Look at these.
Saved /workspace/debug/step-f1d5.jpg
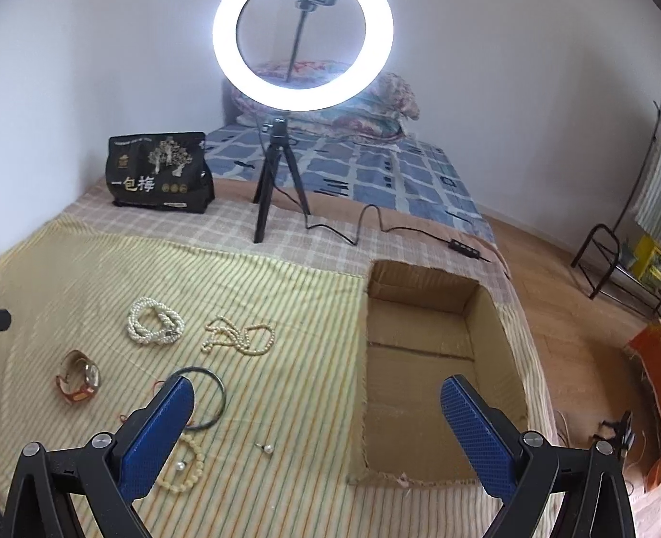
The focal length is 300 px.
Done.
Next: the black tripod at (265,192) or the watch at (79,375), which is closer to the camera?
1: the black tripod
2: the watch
2: the watch
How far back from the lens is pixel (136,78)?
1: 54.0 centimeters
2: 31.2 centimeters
1: 54.0 centimeters
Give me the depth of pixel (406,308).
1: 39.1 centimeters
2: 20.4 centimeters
1: 39.1 centimeters
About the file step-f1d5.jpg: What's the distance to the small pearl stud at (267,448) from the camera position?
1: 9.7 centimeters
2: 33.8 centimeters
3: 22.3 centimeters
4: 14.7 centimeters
3: 22.3 centimeters
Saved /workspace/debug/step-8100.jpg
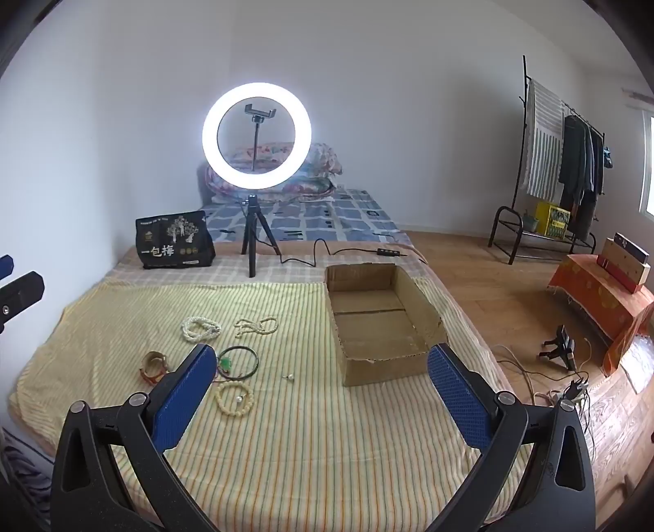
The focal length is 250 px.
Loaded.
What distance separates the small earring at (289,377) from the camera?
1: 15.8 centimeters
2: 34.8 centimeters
2: 34.8 centimeters
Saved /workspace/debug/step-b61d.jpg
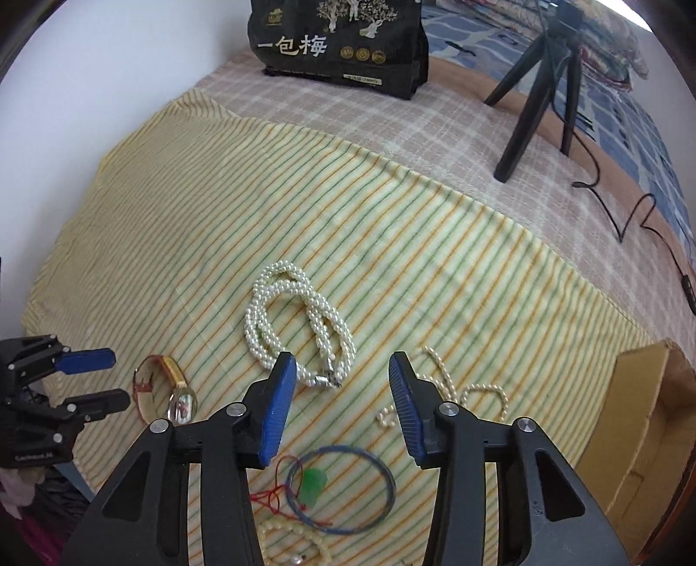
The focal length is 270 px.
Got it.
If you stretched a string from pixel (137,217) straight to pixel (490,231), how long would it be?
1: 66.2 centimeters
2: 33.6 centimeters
2: 33.6 centimeters
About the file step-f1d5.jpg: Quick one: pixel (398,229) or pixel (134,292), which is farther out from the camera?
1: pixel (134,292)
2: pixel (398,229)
2: pixel (398,229)
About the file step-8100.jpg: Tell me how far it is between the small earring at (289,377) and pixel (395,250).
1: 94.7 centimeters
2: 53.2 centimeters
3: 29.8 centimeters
2: 53.2 centimeters
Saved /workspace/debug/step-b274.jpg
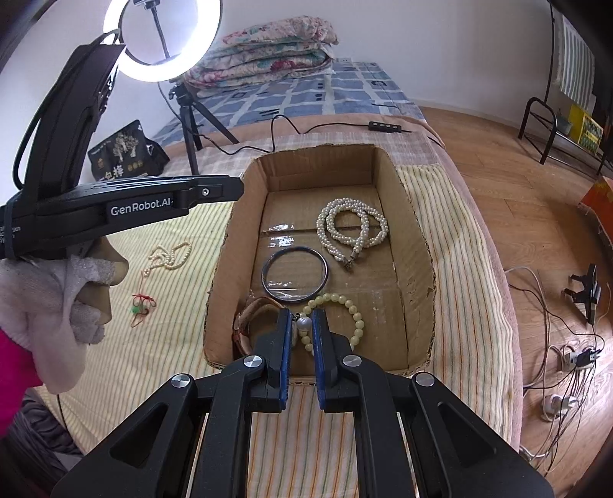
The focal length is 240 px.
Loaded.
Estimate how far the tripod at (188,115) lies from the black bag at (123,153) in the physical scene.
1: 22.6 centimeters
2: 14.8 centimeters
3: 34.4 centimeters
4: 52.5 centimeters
1: 22.6 centimeters
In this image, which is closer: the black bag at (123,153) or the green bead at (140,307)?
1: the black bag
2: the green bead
2: the green bead
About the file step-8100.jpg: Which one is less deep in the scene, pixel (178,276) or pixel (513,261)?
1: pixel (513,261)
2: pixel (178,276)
2: pixel (178,276)
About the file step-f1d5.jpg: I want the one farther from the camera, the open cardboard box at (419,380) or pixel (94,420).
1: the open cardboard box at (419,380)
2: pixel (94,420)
1: the open cardboard box at (419,380)
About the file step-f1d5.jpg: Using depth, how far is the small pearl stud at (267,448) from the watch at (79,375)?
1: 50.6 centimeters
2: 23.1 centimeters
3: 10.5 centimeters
2: 23.1 centimeters
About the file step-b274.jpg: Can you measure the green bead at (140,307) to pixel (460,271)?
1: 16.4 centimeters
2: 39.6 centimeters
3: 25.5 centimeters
2: 39.6 centimeters
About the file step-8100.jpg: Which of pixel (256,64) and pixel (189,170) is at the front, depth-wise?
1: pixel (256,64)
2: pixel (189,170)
2: pixel (189,170)
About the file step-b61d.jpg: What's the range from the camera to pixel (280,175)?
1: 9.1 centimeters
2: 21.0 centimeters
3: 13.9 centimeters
2: 21.0 centimeters
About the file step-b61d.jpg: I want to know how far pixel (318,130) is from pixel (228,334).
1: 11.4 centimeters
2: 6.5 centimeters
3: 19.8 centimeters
3: 19.8 centimeters
